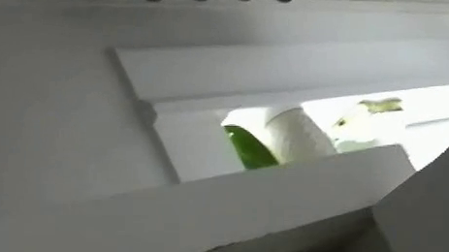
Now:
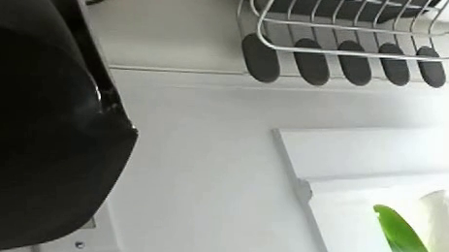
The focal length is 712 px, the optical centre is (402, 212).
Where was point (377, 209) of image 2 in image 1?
[229, 130]
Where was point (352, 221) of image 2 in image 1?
[202, 142]
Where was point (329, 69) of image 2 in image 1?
out of view
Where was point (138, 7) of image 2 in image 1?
out of view
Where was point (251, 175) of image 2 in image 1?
[87, 98]
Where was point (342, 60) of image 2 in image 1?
out of view
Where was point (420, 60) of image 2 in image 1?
out of view
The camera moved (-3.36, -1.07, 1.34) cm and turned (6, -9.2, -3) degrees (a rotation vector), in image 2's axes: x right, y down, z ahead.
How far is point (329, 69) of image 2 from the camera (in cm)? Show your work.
Same point in image 1: out of view, so can't triangulate
Depth ≈ 80.0 cm
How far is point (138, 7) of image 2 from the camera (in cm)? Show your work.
Same point in image 1: out of view, so can't triangulate
Depth ≈ 73.3 cm
